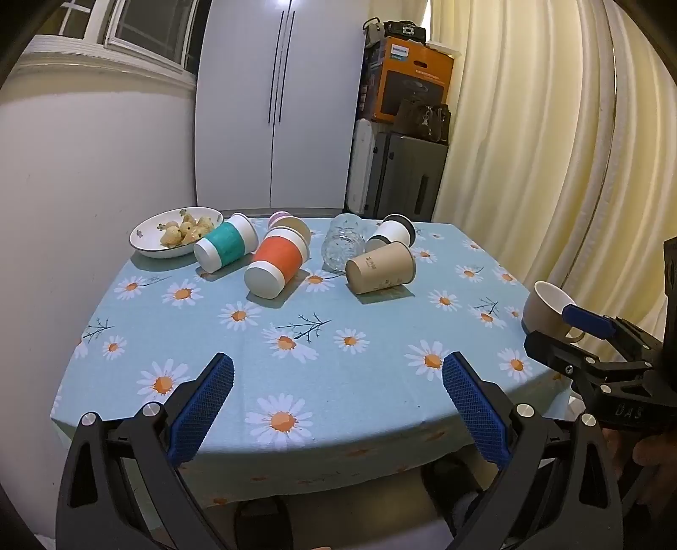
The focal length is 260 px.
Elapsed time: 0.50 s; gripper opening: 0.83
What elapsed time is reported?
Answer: 0.50 s
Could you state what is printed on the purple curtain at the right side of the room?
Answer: The curtain at the right is not purple but pale yellow, and no print is evident on it.
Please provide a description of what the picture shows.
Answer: A robotic gripper faces a cloth-covered table holding several cups and a dish of food, with a tall cabinet, stacked luggage and curtains in the background.
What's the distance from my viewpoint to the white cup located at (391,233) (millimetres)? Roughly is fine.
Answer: 445
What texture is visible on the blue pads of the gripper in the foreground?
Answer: The blue pads have a fine, dotted texture.
